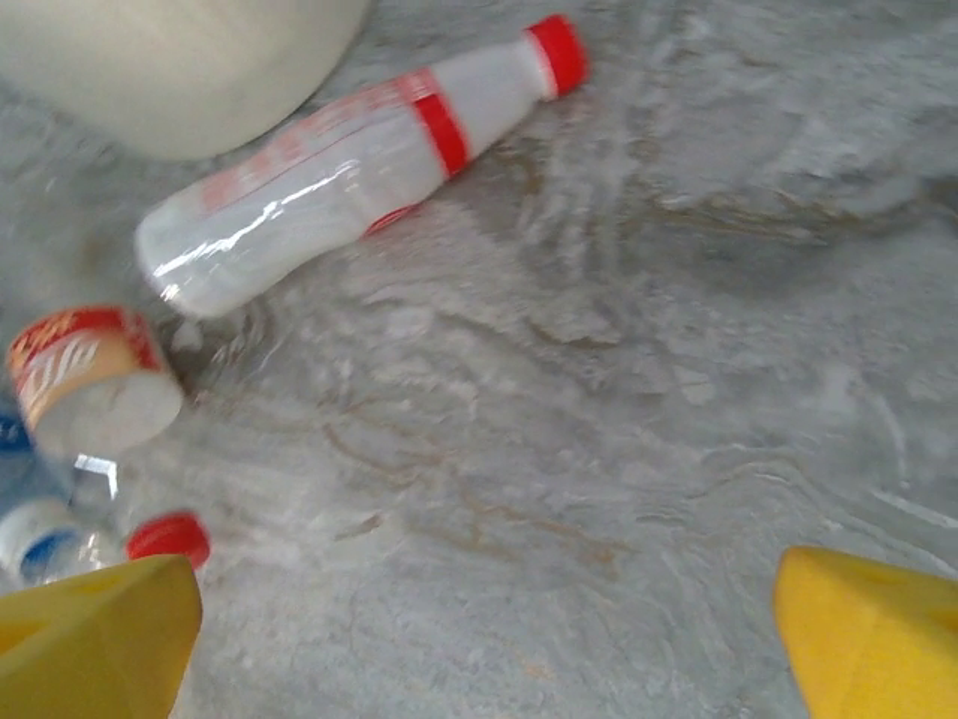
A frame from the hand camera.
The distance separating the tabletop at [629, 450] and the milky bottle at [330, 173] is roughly 6.3 inches.
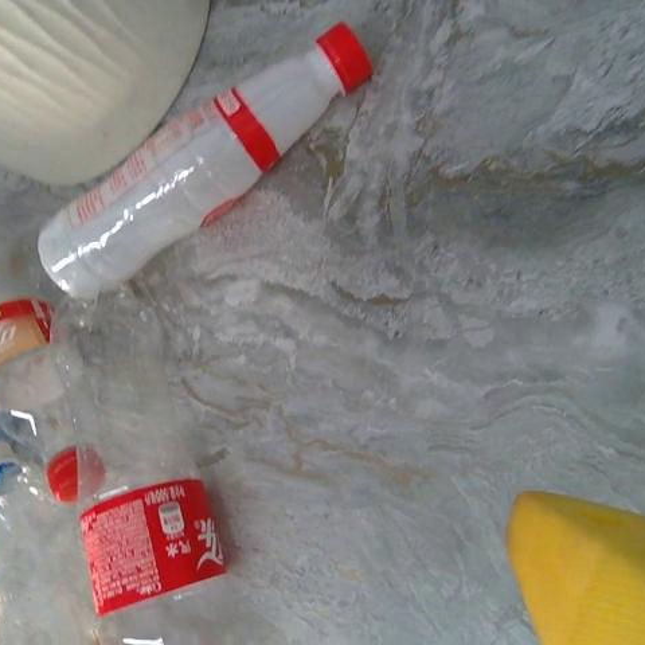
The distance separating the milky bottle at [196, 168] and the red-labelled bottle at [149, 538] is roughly 7.0 inches.
